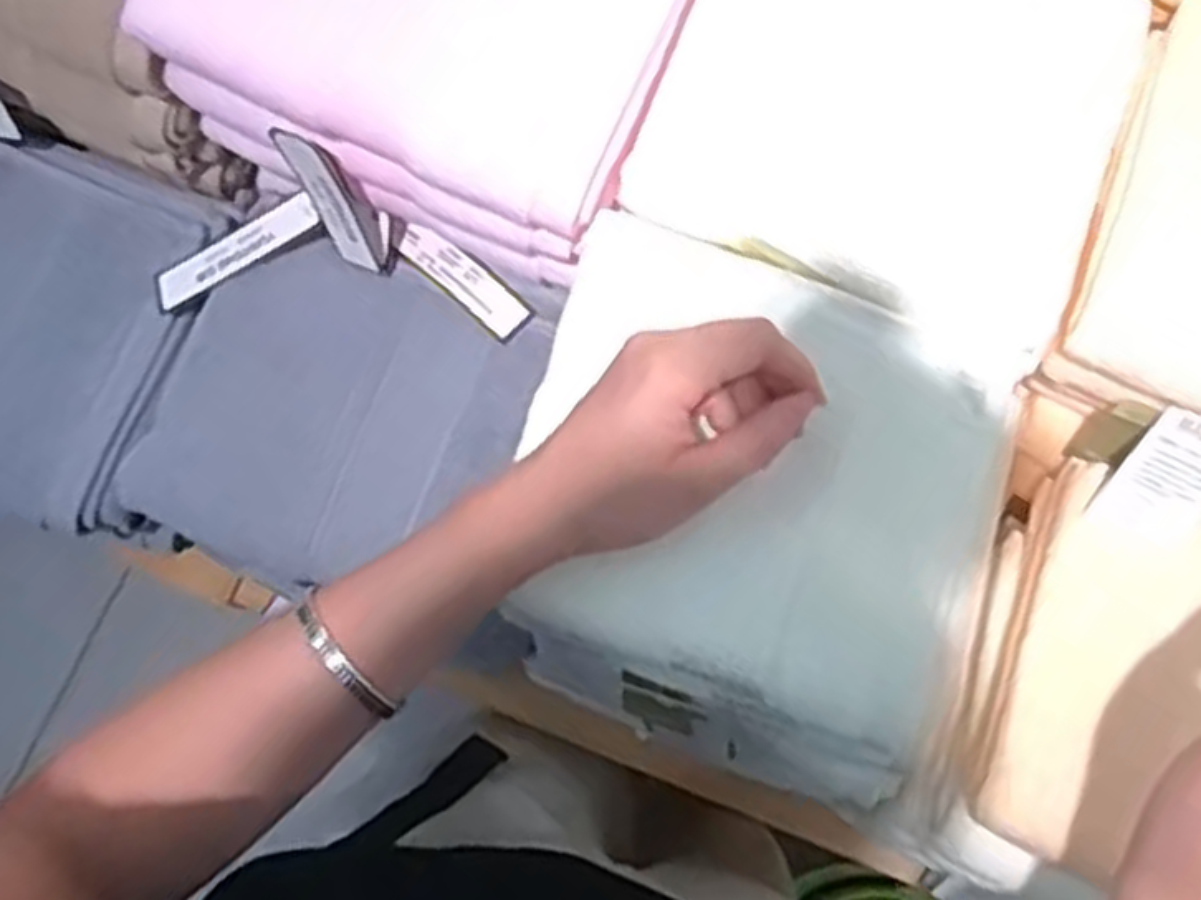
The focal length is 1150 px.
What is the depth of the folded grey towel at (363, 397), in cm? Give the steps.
Edges: (412, 269), (253, 575)
Actual size ≈ 16.3 cm
Size in the image = √((412 − 253)² + (575 − 269)²) = 345 px
Depth = focal length × actual size ÷ size in the image = 1150 × 16.3 ÷ 345 = 54.3 cm
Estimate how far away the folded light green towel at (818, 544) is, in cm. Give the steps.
Edges: (844, 292), (688, 748)
Actual size ≈ 19.7 cm
Size in the image = √((844 − 688)² + (748 − 292)²) = 482 px
Depth = focal length × actual size ÷ size in the image = 1150 × 19.7 ÷ 482 = 47.0 cm
